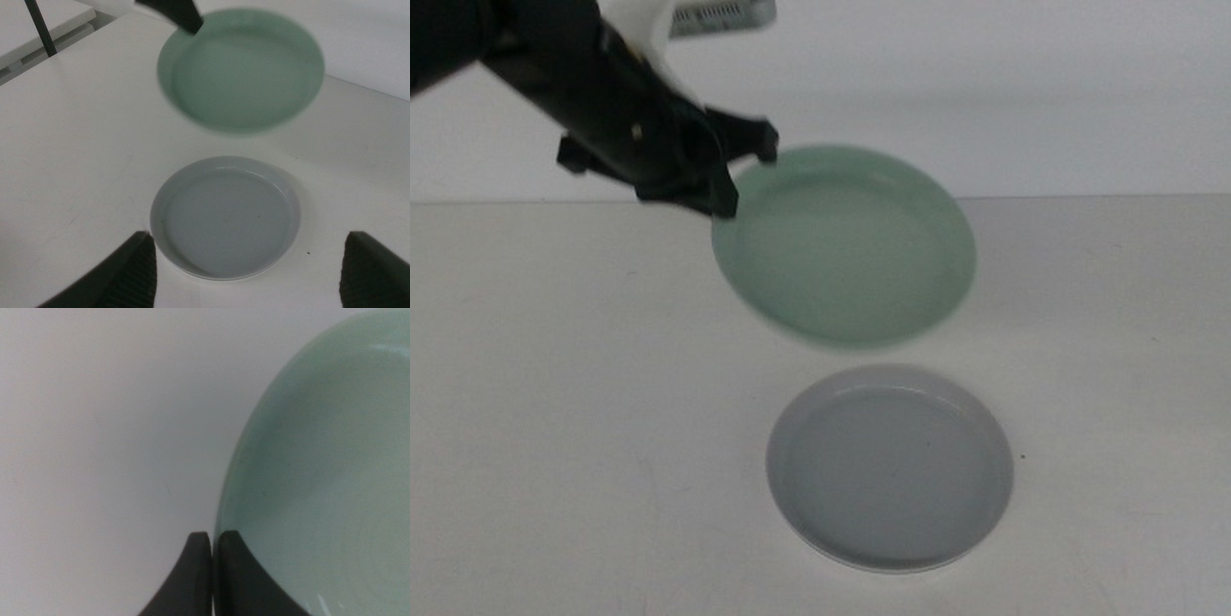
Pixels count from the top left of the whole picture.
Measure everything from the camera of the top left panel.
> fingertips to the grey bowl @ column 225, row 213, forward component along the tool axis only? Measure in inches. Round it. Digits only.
13
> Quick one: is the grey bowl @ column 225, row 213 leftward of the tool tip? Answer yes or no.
Yes.
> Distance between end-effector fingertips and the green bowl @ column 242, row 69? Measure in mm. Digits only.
334
